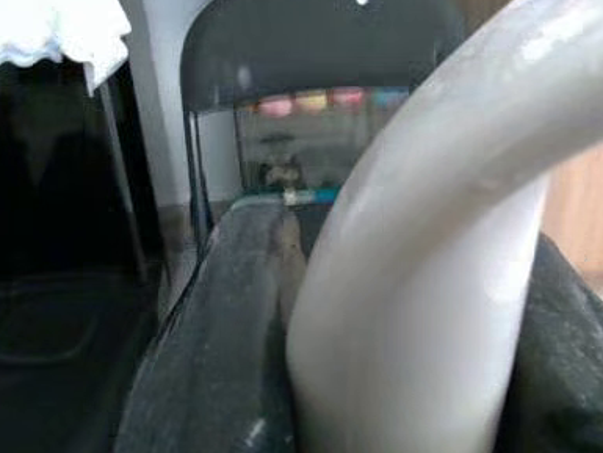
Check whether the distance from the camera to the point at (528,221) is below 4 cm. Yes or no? No.
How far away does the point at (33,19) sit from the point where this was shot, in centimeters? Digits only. 86.7
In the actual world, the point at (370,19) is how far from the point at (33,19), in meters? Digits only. 0.468
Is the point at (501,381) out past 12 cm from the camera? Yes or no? No.
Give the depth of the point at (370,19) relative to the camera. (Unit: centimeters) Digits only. 88.4
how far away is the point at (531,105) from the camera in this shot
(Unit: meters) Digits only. 0.064
